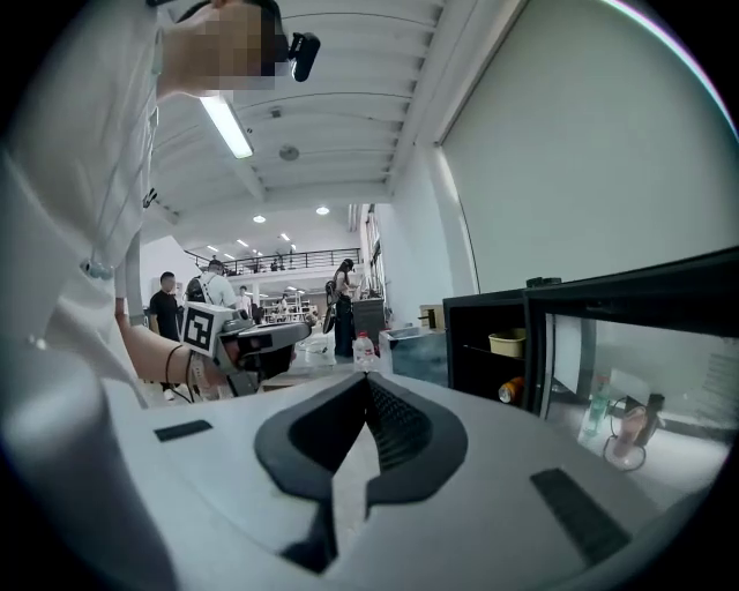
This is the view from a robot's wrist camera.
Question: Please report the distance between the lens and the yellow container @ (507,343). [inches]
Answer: The yellow container @ (507,343) sits about 15 inches away.

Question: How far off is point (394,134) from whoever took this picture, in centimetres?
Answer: The camera is 162 centimetres from point (394,134).

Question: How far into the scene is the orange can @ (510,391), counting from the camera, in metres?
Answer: Roughly 0.44 metres from the viewpoint.

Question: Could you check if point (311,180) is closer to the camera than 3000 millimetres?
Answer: yes

